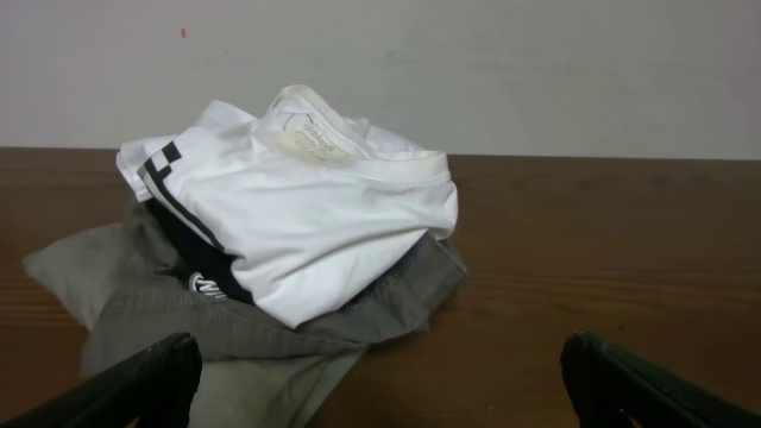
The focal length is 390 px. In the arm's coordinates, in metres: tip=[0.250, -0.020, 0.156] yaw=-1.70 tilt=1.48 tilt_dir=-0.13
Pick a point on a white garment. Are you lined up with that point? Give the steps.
White garment: pixel (322, 214)
Where the gripper would land, going straight down: below the image
Error right in the image ≈ -0.037 m
Error up in the image ≈ 0.159 m
Image right, in the arm's axes = (cos(yaw), sin(yaw)) = (cos(-1.70), sin(-1.70)) = (-0.129, -0.992)
Image up, in the arm's axes = (-sin(yaw), cos(yaw)) = (0.992, -0.129)
Move = error right × image right + error up × image up = -0.037 × (-0.129, -0.992) + 0.159 × (0.992, -0.129) = (0.163, 0.016) m
Target = tip + move = (0.250, -0.020) + (0.163, 0.016) = (0.413, -0.004) m
Length of the move = √(0.163² + 0.016²) = 0.164 m
Lined up (within 0.02 m)? 0.164 ≥ 0.02, so no
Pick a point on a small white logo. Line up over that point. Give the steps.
Small white logo: pixel (205, 285)
Where the gripper would land, going straight down: below the image
Error right in the image ≈ -0.108 m
Error up in the image ≈ 0.124 m
Image right, in the arm's axes = (cos(yaw), sin(yaw)) = (cos(-1.70), sin(-1.70)) = (-0.129, -0.992)
Image up, in the arm's axes = (-sin(yaw), cos(yaw)) = (0.992, -0.129)
Move = error right × image right + error up × image up = -0.108 × (-0.129, -0.992) + 0.124 × (0.992, -0.129) = (0.137, 0.091) m
Target = tip + move = (0.250, -0.020) + (0.137, 0.091) = (0.387, 0.071) m
Length of the move = √(0.137² + 0.091²) = 0.164 m
Lined up to begin with (within 0.02 m)? 0.164 ≥ 0.02, so no
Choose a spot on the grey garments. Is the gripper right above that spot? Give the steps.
Grey garments: pixel (239, 346)
Where the gripper would land, going straight down: below the image
Error right in the image ≈ -0.078 m
Error up in the image ≈ 0.095 m
Image right, in the arm's axes = (cos(yaw), sin(yaw)) = (cos(-1.70), sin(-1.70)) = (-0.129, -0.992)
Image up, in the arm's axes = (-sin(yaw), cos(yaw)) = (0.992, -0.129)
Move = error right × image right + error up × image up = -0.078 × (-0.129, -0.992) + 0.095 × (0.992, -0.129) = (0.104, 0.065) m
Target = tip + move = (0.250, -0.020) + (0.104, 0.065) = (0.354, 0.045) m
Length of the move = √(0.104² + 0.065²) = 0.123 m
Lined up (within 0.02 m)? 0.123 ≥ 0.02, so no
